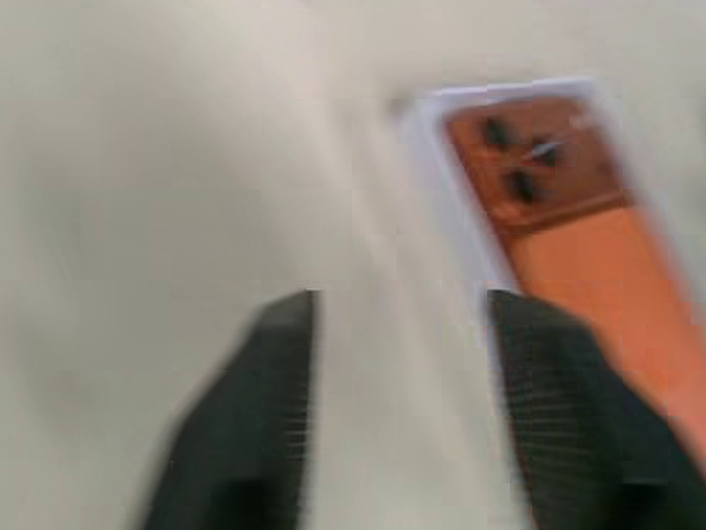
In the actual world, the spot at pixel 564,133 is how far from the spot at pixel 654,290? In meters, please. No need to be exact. 0.06
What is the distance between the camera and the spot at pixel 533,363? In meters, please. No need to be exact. 0.08
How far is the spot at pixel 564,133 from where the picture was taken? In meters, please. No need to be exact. 0.20
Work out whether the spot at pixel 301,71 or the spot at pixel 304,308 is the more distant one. spot at pixel 301,71
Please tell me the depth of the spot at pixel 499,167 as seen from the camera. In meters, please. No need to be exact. 0.18
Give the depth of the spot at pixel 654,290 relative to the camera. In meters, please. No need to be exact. 0.19
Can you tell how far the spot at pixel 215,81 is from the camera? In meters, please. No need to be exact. 0.17
